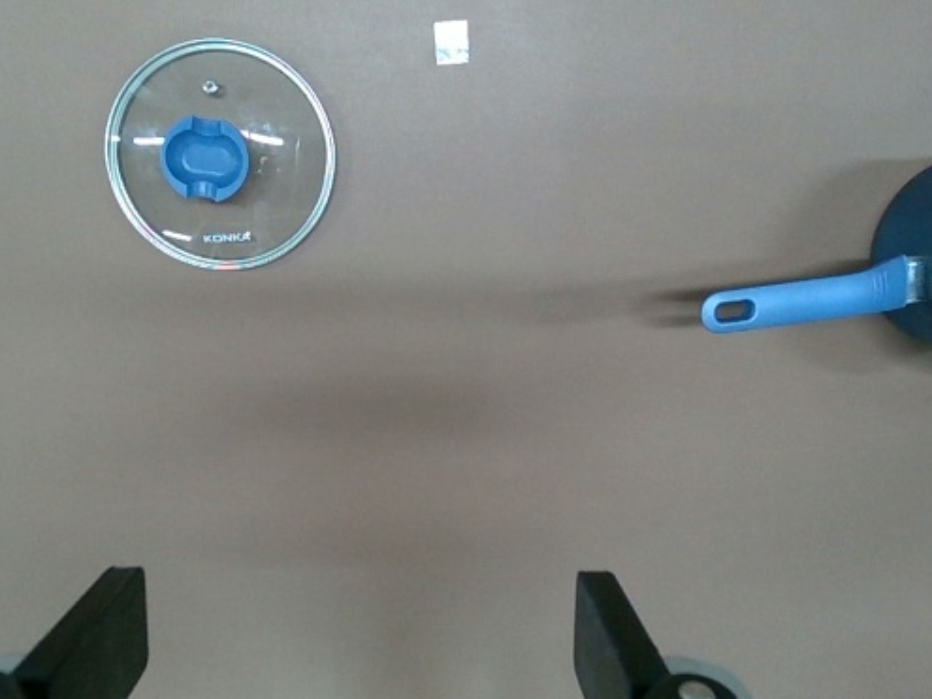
In the wrist view, how should the gripper be shifted to sit in line with the lid near x=223, y=153 (inches)?
Answer:
left 4.8 and up 5.5
How far ahead of the fingertips, in the direction they point, is the lid near x=223, y=153 (inches)?
Answer:
14.3
